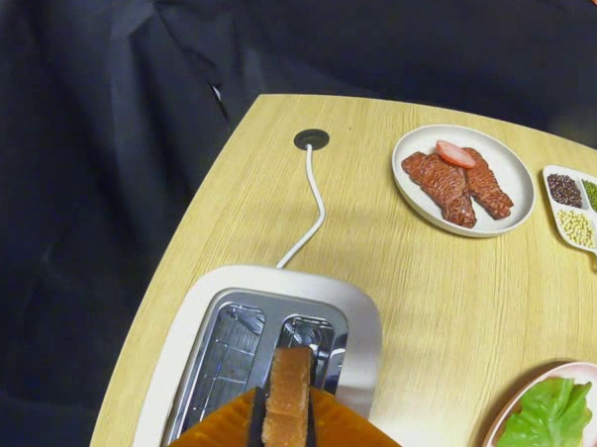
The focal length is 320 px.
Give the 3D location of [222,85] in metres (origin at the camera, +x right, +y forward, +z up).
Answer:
(-0.199, 0.794, 0.437)

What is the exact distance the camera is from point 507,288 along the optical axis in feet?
1.031

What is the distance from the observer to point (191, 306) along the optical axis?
17.9 centimetres

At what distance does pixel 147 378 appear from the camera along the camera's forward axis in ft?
0.976

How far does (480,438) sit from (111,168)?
0.926 metres

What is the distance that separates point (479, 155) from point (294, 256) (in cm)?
32.1

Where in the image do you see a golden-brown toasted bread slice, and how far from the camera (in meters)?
(288, 417), 0.098 meters

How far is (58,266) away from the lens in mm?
575

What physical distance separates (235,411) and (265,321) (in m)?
0.071

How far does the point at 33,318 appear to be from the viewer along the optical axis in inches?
19.46

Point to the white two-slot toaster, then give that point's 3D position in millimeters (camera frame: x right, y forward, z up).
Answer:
[277, 330], at (-11, 169, -67)

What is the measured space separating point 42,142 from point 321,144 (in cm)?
57.6

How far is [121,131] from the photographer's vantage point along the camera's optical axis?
2.260 ft

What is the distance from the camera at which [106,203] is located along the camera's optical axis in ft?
2.342

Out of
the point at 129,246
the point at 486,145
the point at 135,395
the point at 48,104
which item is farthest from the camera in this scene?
the point at 129,246

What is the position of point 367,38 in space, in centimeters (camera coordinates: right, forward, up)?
(14.3, 55.3, 44.4)

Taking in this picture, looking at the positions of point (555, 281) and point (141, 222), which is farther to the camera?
point (141, 222)

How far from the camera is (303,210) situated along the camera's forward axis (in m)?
0.424

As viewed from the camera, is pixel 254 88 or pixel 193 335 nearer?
pixel 193 335
